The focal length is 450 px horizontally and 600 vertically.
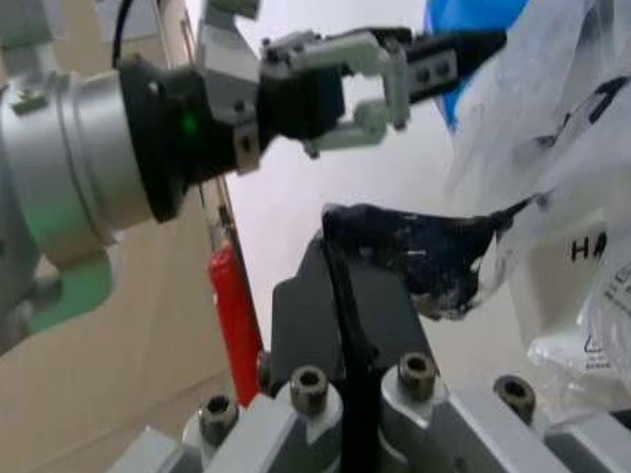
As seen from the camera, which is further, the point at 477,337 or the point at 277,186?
the point at 277,186

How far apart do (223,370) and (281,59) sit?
6.030 ft

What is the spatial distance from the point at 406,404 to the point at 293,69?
0.502 ft

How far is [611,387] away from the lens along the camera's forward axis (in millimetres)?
387

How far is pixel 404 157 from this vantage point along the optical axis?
21.95 inches

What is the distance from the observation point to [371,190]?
0.615 m

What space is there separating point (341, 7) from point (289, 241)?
0.318m

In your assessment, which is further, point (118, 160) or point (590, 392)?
point (590, 392)

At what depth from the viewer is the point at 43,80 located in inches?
7.79

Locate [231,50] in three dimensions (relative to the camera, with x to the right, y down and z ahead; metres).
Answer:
(-0.041, -0.068, 0.216)

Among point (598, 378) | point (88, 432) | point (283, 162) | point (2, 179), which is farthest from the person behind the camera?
point (88, 432)

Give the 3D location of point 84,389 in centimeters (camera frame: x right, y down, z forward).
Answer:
(-90.7, 45.0, 166.0)

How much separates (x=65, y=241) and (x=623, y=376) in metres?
0.416

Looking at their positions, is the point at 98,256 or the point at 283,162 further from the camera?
the point at 283,162

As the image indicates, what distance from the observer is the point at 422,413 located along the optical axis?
8.5cm

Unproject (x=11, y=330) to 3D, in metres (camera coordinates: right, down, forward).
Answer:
(-0.149, 0.035, 0.205)

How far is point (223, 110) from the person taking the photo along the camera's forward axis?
212 mm

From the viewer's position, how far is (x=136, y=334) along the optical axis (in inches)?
69.91

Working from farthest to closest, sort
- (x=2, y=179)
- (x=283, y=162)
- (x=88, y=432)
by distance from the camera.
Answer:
(x=88, y=432) → (x=283, y=162) → (x=2, y=179)

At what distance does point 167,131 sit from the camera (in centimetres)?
20.8

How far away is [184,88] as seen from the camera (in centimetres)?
21.0

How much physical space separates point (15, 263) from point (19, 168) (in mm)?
35

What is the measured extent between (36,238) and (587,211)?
0.407 meters
